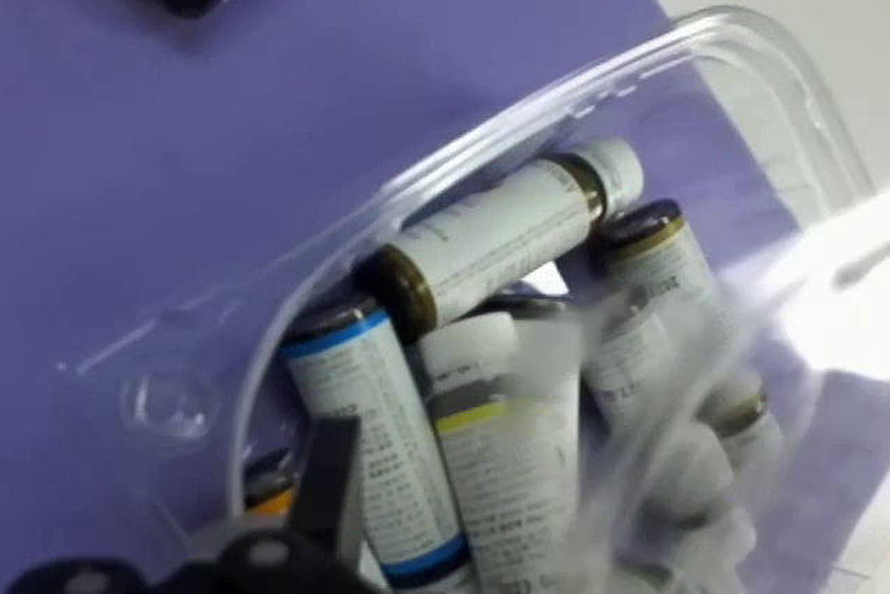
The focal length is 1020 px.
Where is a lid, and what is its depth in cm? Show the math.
Position in the image: (609, 156)
Edges: (596, 139), (629, 206)
Span in the image = √((629 - 596)² + (206 - 139)²) = 75 px
Real span ≈ 1.9 cm
Distance from the camera = focal length · real span / span in the image = 1020 · 1.9 / 75 = 25.8 cm
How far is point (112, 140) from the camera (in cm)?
21.4
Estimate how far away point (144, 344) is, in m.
0.21
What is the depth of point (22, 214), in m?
0.20
